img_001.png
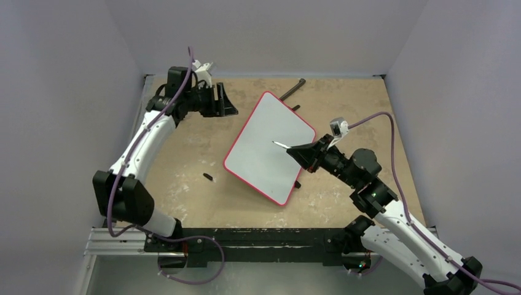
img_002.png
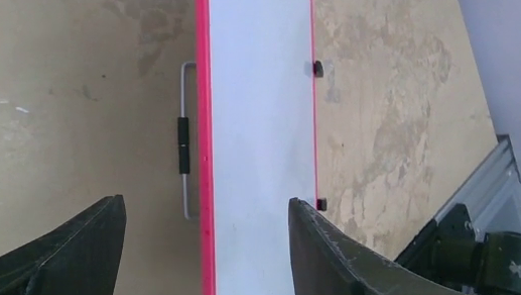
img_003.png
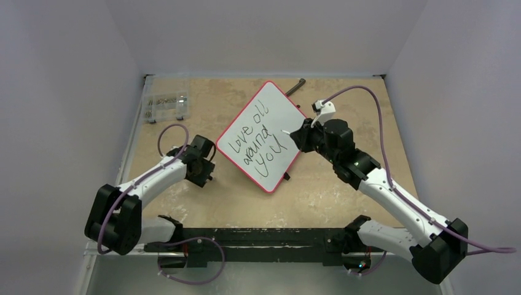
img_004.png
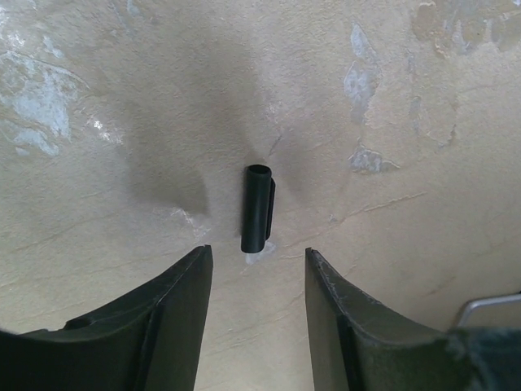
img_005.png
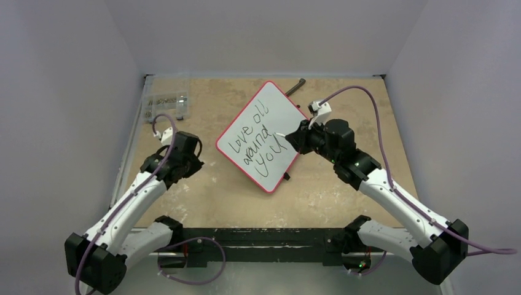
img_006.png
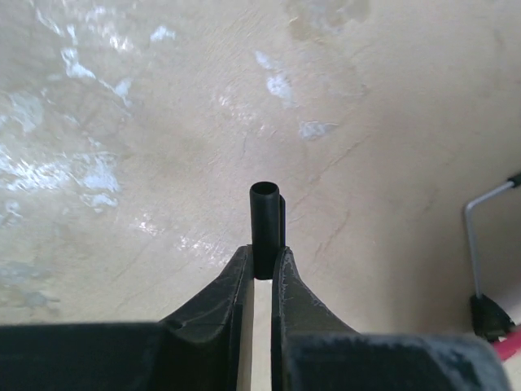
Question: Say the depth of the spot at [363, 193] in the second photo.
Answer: 574 mm

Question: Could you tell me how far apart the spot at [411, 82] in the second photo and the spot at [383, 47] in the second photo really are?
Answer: 78 mm

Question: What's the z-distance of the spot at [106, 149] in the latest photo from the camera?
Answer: 209 mm

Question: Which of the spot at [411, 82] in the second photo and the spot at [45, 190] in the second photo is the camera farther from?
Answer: the spot at [411, 82] in the second photo

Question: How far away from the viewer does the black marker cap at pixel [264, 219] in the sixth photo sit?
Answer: 128 mm

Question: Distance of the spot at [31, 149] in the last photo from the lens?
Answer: 200 mm

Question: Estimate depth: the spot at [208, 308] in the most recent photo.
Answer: 85 mm

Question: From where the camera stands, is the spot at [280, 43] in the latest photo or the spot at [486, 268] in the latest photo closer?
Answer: the spot at [280, 43] in the latest photo

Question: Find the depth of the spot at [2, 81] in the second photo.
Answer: 316 mm

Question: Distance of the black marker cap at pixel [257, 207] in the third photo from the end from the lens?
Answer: 157 mm

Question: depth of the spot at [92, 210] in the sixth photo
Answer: 216 mm

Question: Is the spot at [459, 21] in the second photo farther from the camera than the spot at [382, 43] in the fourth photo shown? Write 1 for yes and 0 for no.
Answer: 1

